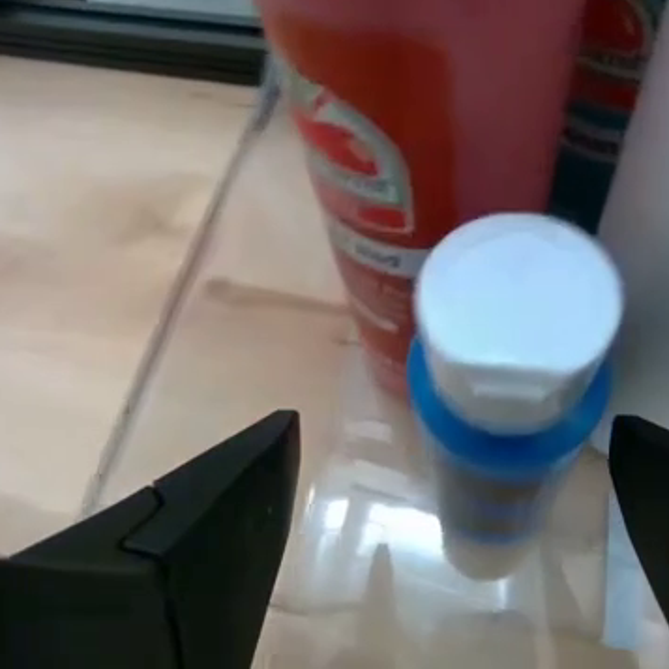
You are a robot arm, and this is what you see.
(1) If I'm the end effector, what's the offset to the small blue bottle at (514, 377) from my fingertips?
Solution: 0.4 cm to the right, 2.4 cm up and 2.5 cm back, gripper frame.
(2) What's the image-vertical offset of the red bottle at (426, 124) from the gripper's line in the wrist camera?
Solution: Just 5.3 cm up.
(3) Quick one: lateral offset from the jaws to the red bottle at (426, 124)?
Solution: Probably 0.7 cm to the left.
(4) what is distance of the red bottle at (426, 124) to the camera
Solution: Close to 8.5 cm.
